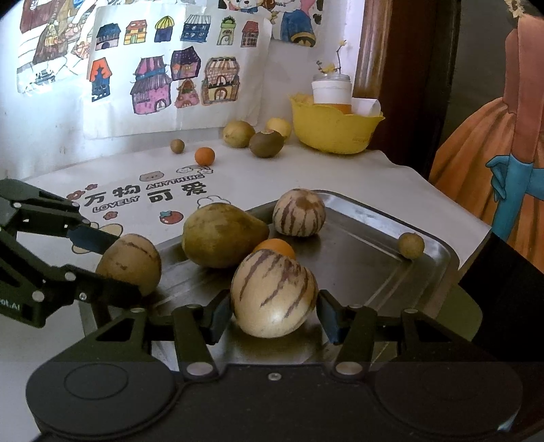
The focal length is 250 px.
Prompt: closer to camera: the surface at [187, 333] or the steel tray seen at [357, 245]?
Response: The surface at [187, 333], I think.

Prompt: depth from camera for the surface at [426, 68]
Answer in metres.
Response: About 0.519 metres.

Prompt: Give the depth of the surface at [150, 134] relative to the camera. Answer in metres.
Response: About 0.421 metres.

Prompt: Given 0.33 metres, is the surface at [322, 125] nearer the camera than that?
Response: No

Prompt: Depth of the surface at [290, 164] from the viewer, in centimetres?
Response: That's 42.4 centimetres.

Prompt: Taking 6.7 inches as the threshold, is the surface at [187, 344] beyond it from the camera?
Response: No

